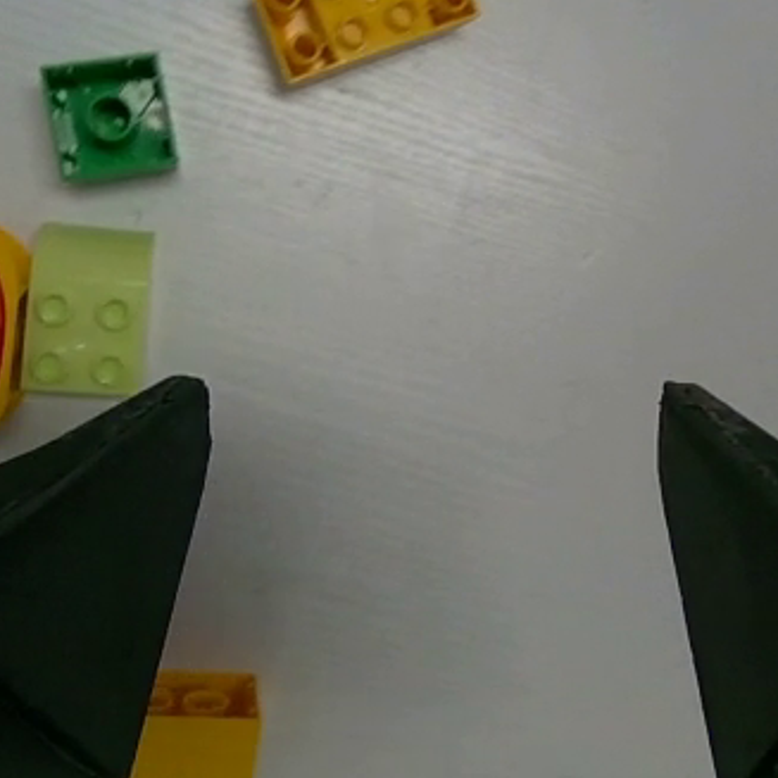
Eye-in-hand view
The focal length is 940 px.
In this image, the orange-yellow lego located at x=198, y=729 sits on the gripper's left.
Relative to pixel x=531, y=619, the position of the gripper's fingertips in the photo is higher.
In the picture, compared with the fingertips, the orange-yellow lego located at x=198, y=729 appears lower.
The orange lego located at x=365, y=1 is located 16.8cm from the end effector's fingertips.
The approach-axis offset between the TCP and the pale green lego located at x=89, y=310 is 8.0cm.
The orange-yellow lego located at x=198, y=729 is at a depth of 26.4cm.
